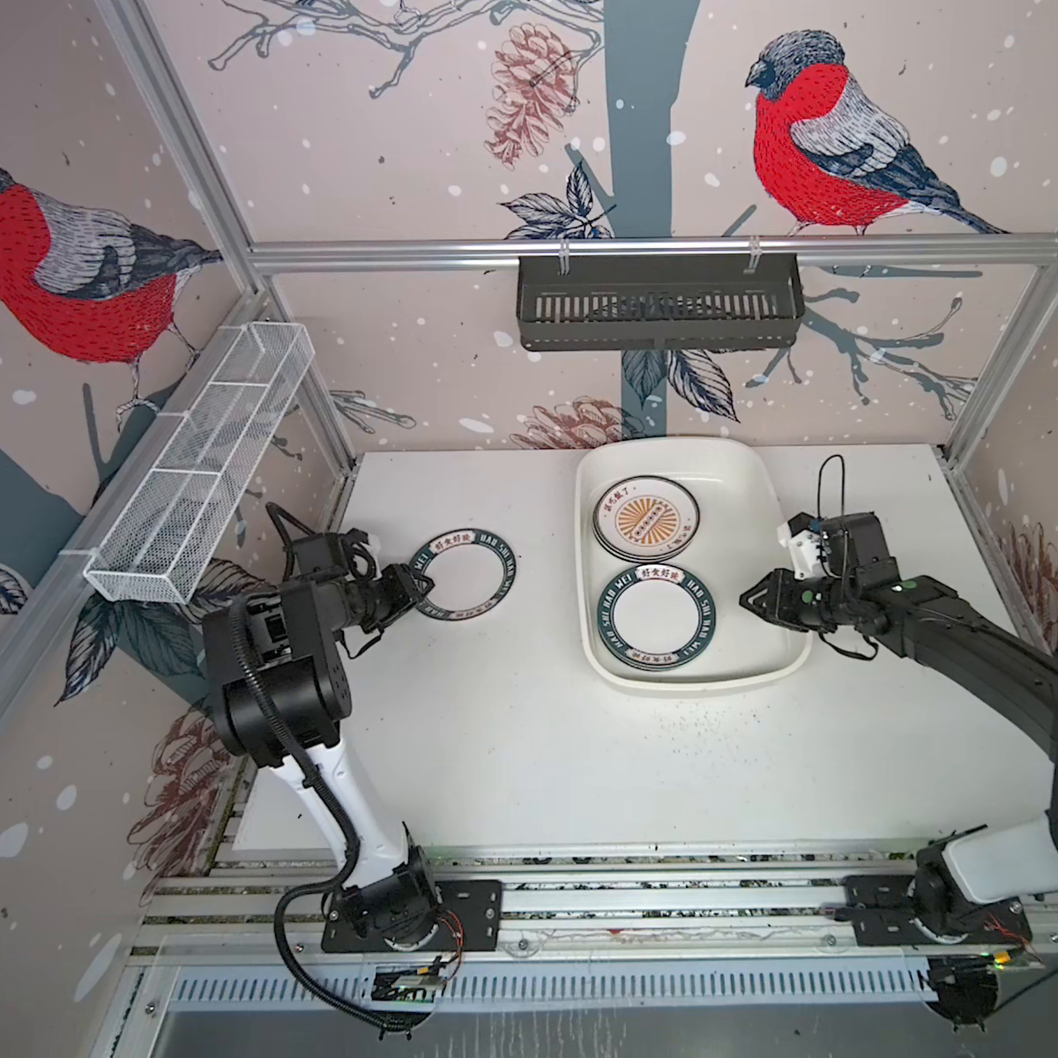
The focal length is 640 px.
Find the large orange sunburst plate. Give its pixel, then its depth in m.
(641, 517), 1.108 m
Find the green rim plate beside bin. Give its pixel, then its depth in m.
(659, 616), 0.988 m
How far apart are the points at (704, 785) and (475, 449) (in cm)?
75.4
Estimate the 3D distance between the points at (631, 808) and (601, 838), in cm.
5.1
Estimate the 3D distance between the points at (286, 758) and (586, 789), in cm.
41.5
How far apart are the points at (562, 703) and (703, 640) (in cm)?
22.6
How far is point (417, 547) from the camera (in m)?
1.086
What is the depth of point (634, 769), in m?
0.863
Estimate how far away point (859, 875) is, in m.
0.812
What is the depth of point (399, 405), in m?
1.202
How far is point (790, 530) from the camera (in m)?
0.841
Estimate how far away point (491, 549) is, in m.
1.095
